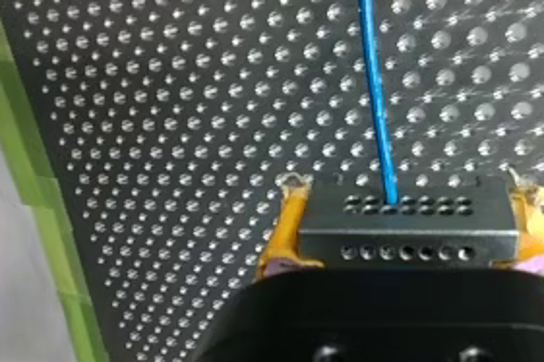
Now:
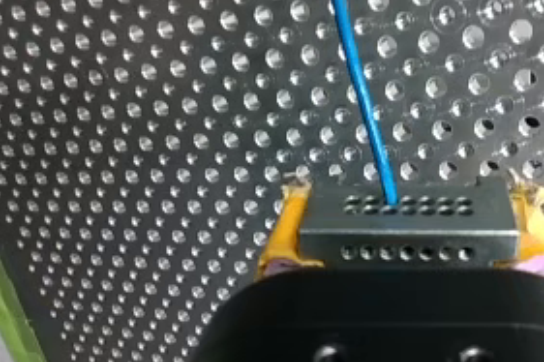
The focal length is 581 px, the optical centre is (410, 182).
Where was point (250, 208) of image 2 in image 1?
hidden
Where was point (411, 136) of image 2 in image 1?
hidden
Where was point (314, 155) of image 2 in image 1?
hidden
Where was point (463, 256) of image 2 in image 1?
moved
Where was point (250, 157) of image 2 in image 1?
hidden
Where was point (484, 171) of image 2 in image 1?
hidden
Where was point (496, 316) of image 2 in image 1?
on the gripper
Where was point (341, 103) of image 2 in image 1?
hidden
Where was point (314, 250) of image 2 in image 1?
on the gripper
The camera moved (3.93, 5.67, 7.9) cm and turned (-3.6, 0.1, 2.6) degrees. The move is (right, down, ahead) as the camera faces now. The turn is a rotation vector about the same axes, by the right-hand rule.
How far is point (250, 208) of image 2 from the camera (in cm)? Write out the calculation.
Same point in image 1: hidden, so can't triangulate
Estimated depth: about 32.8 cm
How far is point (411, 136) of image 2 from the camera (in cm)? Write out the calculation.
Same point in image 1: hidden, so can't triangulate
Estimated depth: about 27.2 cm
